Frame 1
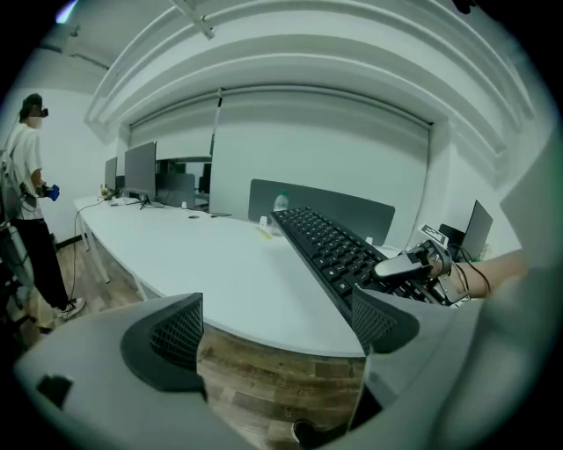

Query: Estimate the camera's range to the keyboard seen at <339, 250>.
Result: ~246 mm
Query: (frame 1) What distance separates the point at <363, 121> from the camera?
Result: ~718 mm
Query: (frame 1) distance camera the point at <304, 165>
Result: ~888 mm
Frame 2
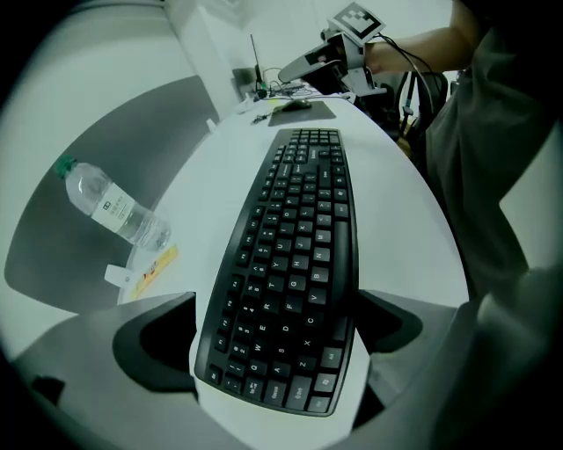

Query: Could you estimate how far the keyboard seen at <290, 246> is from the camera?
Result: ~118 mm
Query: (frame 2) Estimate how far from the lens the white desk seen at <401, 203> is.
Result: ~153 mm
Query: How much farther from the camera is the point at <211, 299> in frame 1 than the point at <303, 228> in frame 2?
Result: 121 mm
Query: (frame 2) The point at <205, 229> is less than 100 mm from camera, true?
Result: no
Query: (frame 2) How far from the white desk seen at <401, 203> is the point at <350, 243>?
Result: ~126 mm
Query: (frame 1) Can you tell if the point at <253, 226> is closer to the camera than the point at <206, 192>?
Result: yes
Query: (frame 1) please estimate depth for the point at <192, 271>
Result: ~310 mm
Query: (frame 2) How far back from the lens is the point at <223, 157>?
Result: ~309 mm
